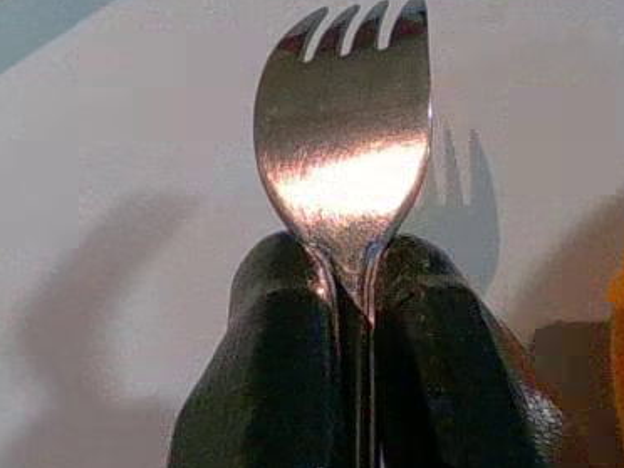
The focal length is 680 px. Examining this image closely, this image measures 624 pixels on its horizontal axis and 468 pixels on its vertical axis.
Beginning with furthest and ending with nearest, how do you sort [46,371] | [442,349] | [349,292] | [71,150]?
[71,150]
[46,371]
[349,292]
[442,349]

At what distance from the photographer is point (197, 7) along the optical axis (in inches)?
8.58

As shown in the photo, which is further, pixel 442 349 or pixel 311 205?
pixel 311 205

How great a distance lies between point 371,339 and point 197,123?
0.110m

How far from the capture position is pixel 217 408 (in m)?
0.066

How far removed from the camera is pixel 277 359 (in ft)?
0.226

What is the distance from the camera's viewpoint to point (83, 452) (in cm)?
12.3

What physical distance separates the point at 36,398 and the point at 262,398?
8.3 centimetres

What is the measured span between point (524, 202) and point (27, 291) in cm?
11.5

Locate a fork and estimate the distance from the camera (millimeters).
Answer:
[344,131], 105 millimeters

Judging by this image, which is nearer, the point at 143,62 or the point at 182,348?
the point at 182,348

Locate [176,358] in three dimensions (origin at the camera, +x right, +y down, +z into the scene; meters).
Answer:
(-0.027, 0.025, 0.135)

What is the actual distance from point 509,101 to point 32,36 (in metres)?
0.146

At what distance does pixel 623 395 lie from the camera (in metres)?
0.120

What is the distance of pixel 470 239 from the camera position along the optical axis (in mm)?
155

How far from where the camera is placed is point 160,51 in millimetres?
202

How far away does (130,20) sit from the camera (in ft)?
0.699

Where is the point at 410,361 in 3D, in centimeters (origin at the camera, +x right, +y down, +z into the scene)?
(1.0, 1.3, 7.1)
